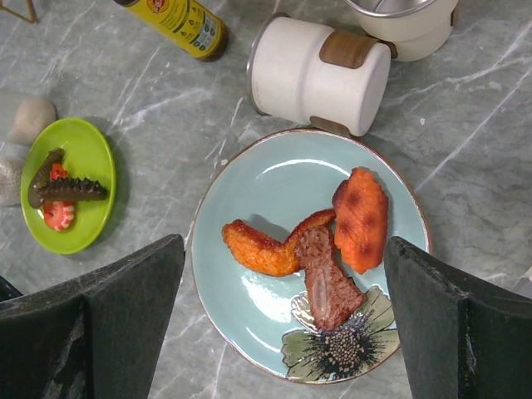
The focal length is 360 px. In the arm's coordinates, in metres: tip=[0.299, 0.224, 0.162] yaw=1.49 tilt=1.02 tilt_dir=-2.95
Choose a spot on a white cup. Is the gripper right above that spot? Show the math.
White cup: pixel (313, 91)
Where the gripper would land: (357, 237)
Error right in the picture ≈ -0.019 m
Error up in the picture ≈ 0.098 m
Picture right, in the arm's axes = (cos(yaw), sin(yaw)) = (cos(1.49), sin(1.49)) = (0.081, 0.997)
Picture up, in the arm's axes = (-sin(yaw), cos(yaw)) = (-0.997, 0.081)
Move = error right * picture right + error up * picture up = -0.019 * (0.081, 0.997) + 0.098 * (-0.997, 0.081) = (-0.099, -0.011) m
Target = tip + move = (0.299, 0.224) + (-0.099, -0.011) = (0.200, 0.213) m
Length of the move = sqrt((-0.099)^2 + (-0.011)^2) = 0.100 m
Lined up (within 0.02 m)? 0.100 >= 0.02, so no
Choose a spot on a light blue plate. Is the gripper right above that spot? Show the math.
Light blue plate: pixel (274, 184)
Where the gripper would land: (357, 237)
Error right in the picture ≈ -0.075 m
Error up in the picture ≈ 0.044 m
Picture right, in the arm's axes = (cos(yaw), sin(yaw)) = (cos(1.49), sin(1.49)) = (0.081, 0.997)
Picture up, in the arm's axes = (-sin(yaw), cos(yaw)) = (-0.997, 0.081)
Move = error right * picture right + error up * picture up = -0.075 * (0.081, 0.997) + 0.044 * (-0.997, 0.081) = (-0.050, -0.071) m
Target = tip + move = (0.299, 0.224) + (-0.050, -0.071) = (0.249, 0.153) m
Length of the move = sqrt((-0.050)^2 + (-0.071)^2) = 0.087 m
Lined up (within 0.02 m)? 0.087 >= 0.02, so no
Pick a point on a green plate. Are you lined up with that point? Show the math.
Green plate: pixel (71, 135)
Where the gripper would land: (357, 237)
Error right in the picture ≈ -0.331 m
Error up in the picture ≈ 0.113 m
Picture right, in the arm's axes = (cos(yaw), sin(yaw)) = (cos(1.49), sin(1.49)) = (0.081, 0.997)
Picture up, in the arm's axes = (-sin(yaw), cos(yaw)) = (-0.997, 0.081)
Move = error right * picture right + error up * picture up = -0.331 * (0.081, 0.997) + 0.113 * (-0.997, 0.081) = (-0.139, -0.321) m
Target = tip + move = (0.299, 0.224) + (-0.139, -0.321) = (0.160, -0.097) m
Length of the move = sqrt((-0.139)^2 + (-0.321)^2) = 0.350 m
Lined up (within 0.02 m)? 0.350 >= 0.02, so no
